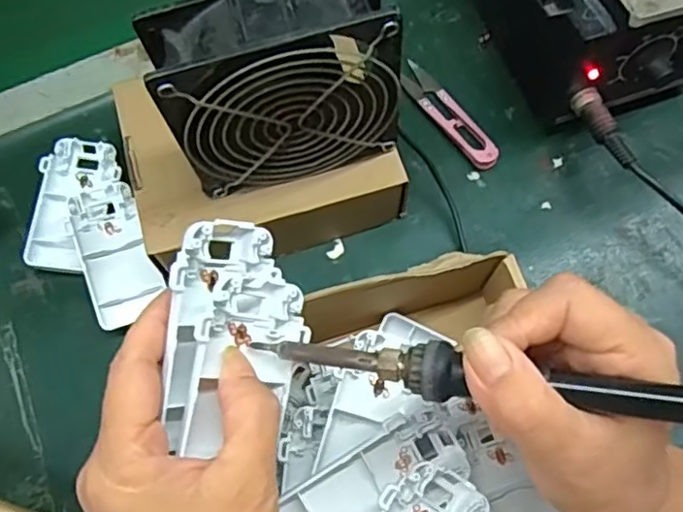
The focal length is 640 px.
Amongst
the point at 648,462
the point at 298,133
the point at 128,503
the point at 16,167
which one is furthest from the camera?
the point at 16,167

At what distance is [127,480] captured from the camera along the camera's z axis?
0.219 meters

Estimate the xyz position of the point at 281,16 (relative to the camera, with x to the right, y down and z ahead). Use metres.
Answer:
(-0.027, -0.106, 0.284)

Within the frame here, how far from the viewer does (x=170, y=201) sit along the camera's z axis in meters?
0.384

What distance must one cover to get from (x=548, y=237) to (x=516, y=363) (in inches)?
8.92

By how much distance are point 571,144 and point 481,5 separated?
5.20 inches

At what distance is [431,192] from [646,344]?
0.767ft

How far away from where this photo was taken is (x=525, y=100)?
18.33 inches

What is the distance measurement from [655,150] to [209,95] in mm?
321

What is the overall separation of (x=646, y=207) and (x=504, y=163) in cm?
9.8

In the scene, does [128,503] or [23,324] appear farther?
[23,324]

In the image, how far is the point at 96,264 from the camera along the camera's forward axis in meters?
0.409

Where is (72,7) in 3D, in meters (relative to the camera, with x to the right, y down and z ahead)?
(-0.359, -0.332, 0.847)

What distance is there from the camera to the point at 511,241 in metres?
0.429

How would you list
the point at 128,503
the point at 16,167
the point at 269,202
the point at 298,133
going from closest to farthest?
the point at 128,503 < the point at 298,133 < the point at 269,202 < the point at 16,167

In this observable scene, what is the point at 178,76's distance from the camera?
0.934 ft

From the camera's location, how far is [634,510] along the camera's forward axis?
0.250 meters

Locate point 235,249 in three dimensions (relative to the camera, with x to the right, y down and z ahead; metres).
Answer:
(-0.047, -0.003, 0.279)

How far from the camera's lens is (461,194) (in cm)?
43.7

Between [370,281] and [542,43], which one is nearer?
[370,281]

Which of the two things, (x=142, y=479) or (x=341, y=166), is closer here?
(x=142, y=479)

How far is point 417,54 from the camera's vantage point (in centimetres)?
48.1

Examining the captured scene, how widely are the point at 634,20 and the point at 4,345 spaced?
0.428 metres
